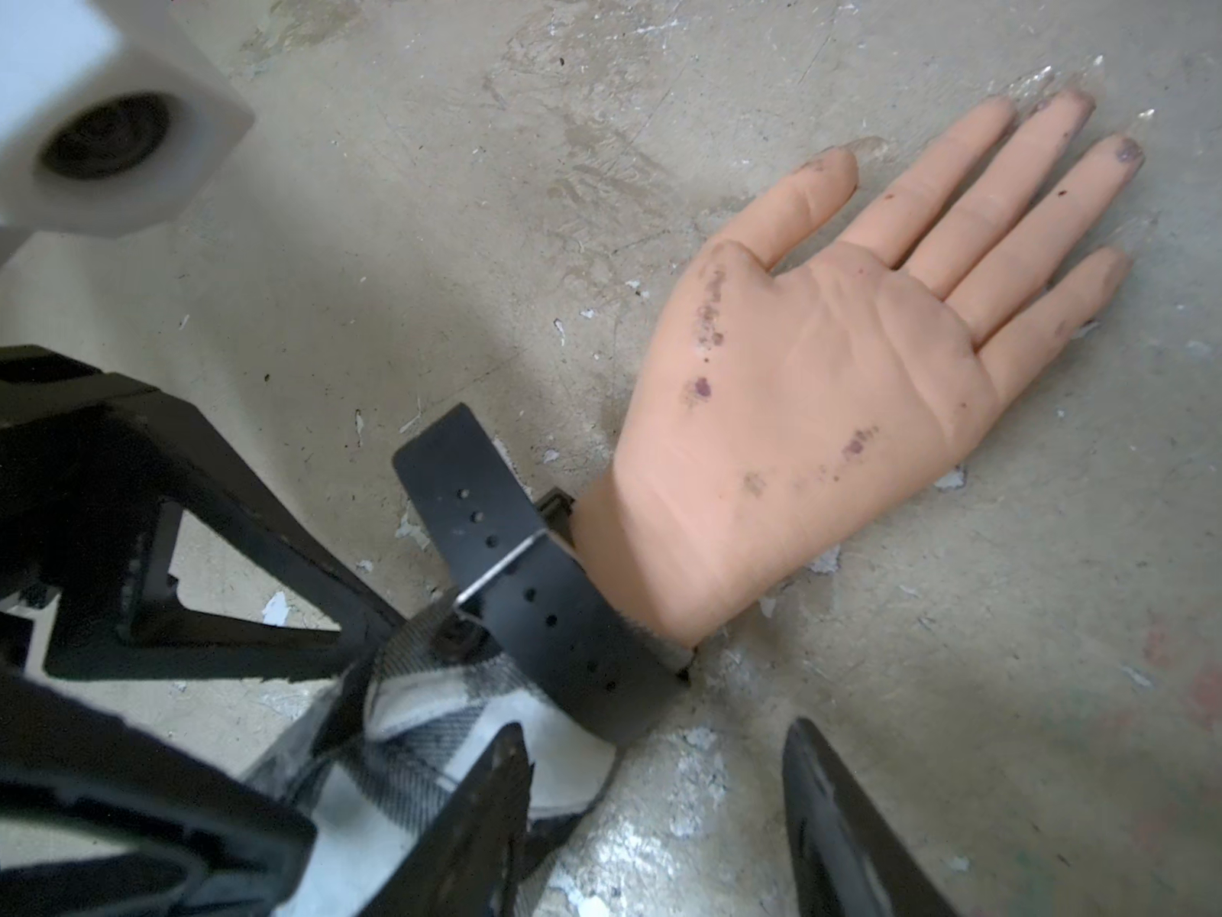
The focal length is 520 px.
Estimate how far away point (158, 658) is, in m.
0.124
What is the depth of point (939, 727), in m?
0.132
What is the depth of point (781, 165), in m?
0.199
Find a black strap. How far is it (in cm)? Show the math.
Location: (575, 647)
Opposite edges: (410, 443), (644, 731)
Apparent size = sqrt((644 - 410)^2 + (731 - 443)^2) = 371 px
True size ≈ 7.7 cm
Distance from the camera = focal length * true size / apparent size = 520 * 7.7 / 371 = 10.8 cm
